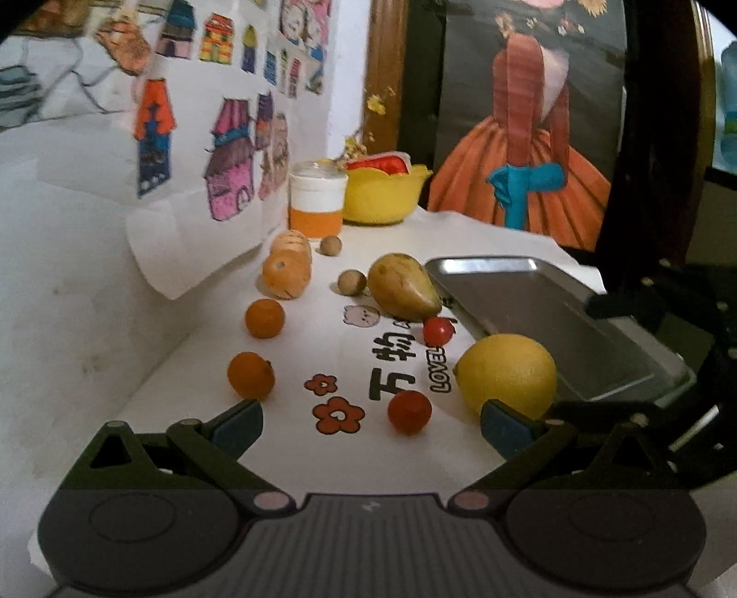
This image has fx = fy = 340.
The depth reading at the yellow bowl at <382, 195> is 51.5 cm.
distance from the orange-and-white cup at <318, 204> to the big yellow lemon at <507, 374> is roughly 36.5 cm
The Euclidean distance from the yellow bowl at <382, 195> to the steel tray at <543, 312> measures 30.7 cm.
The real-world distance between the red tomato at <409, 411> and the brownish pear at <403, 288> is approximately 12.7 cm.
